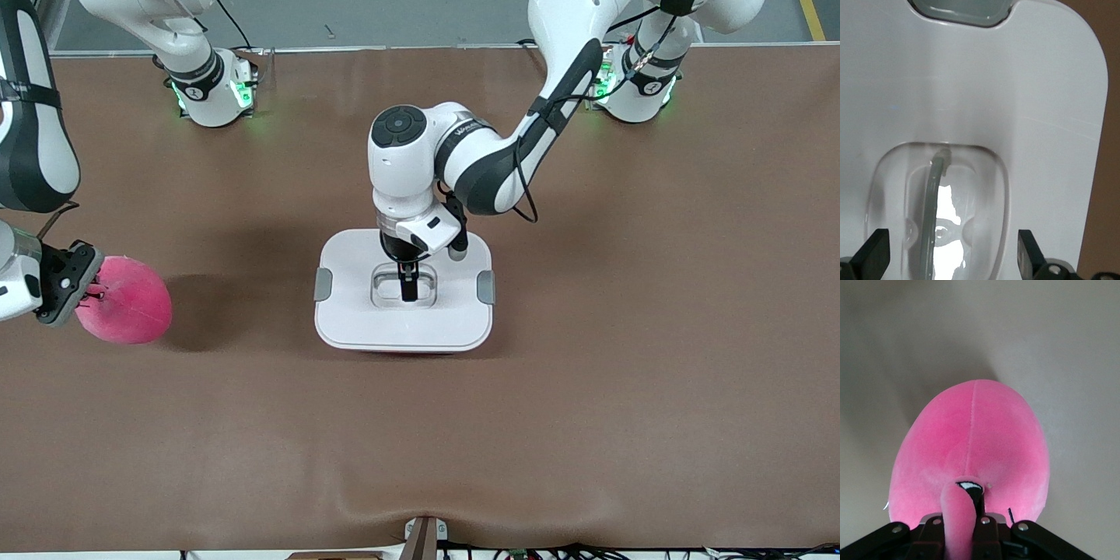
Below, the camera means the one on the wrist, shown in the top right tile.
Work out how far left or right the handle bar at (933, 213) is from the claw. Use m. 0.018 to the left
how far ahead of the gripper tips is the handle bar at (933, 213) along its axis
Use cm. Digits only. 3.5
